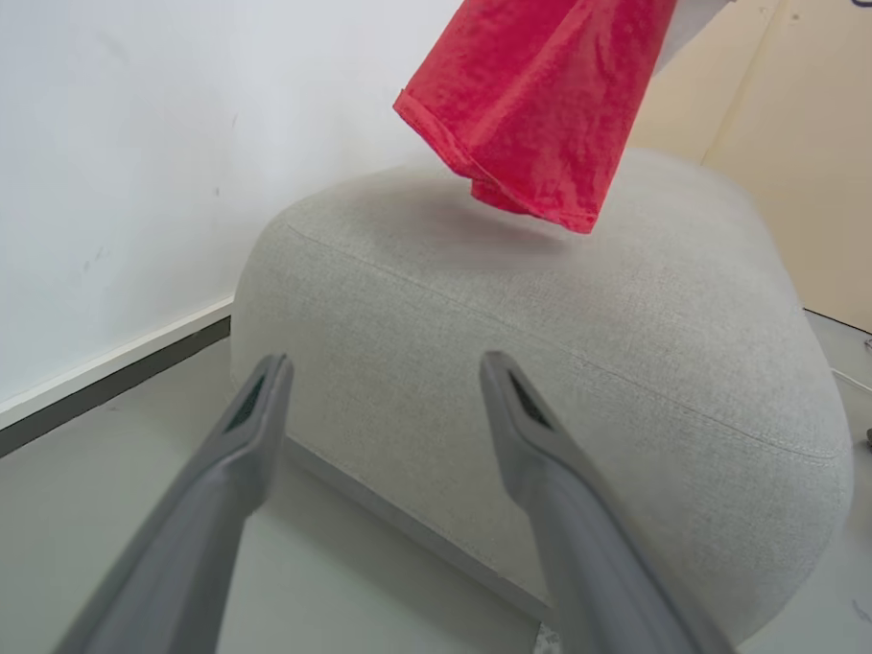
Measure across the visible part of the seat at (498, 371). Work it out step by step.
Real size ≈ 55.2 cm
Edges: (230, 337), (845, 416)
Size in pixels = √((845 - 230)² + (416 - 337)²) = 620 px
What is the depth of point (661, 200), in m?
0.600
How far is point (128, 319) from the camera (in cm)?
62.7
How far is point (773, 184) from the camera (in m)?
1.229
